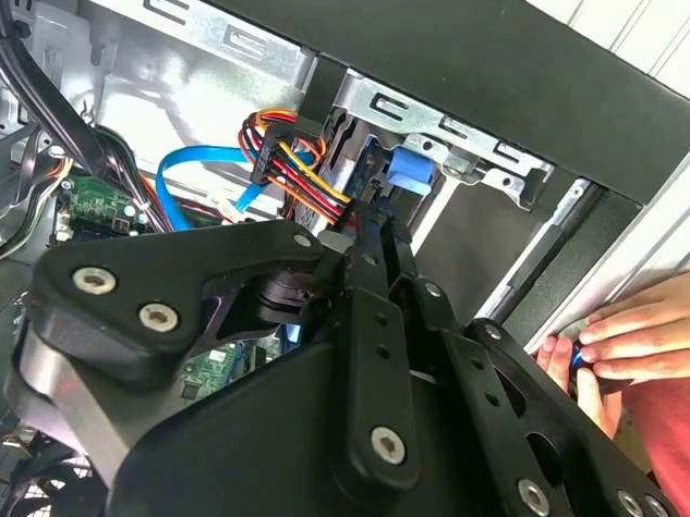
Depth-wise, pixel (x=40, y=82) or pixel (x=191, y=260): which comes first? Use a full sentence. -> For pixel (x=40, y=82) versus pixel (x=191, y=260), closer to the camera is pixel (x=191, y=260).
Estimate depth: pixel (x=351, y=419). Use a full sentence. -> The depth of pixel (x=351, y=419) is 0.065 metres.
Identify the one closer to the camera: pixel (x=74, y=221) or pixel (x=688, y=175). Use a full sentence. -> Of the two, pixel (x=74, y=221) and pixel (x=688, y=175), the one nearest the camera is pixel (x=74, y=221).
Measure how far pixel (x=191, y=260) and pixel (x=351, y=419) are from each other. Use a full sentence. -> Between pixel (x=191, y=260) and pixel (x=351, y=419), the distance is 0.043 metres.
